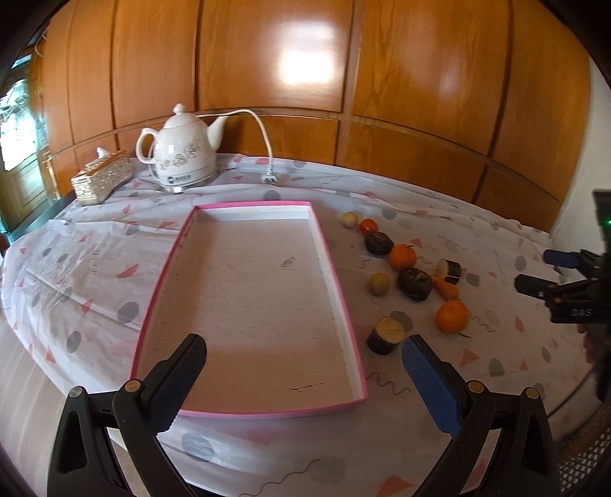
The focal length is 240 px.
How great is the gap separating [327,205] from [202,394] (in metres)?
0.353

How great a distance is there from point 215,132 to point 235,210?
23.6 cm

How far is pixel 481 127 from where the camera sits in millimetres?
365

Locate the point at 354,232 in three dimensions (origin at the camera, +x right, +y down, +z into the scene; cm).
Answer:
(8.2, -5.4, 37.0)

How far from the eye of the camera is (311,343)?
210mm

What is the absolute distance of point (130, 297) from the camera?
22.8 cm

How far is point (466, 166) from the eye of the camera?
0.442m

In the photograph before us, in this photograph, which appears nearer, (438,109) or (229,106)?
(438,109)

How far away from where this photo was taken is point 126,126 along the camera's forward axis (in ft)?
1.661

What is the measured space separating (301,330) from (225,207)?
0.752ft

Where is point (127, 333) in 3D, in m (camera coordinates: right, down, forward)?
(-0.189, 0.072, 0.193)

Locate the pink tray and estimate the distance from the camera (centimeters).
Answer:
(267,306), 23.9 centimeters

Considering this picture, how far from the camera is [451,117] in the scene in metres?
0.378

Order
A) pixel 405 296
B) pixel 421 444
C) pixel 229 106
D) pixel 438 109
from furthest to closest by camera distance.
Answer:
pixel 229 106, pixel 438 109, pixel 405 296, pixel 421 444

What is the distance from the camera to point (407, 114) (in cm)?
40.6

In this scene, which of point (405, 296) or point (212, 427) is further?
point (405, 296)

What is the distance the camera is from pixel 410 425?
0.153 m

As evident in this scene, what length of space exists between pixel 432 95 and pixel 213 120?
53.1 cm
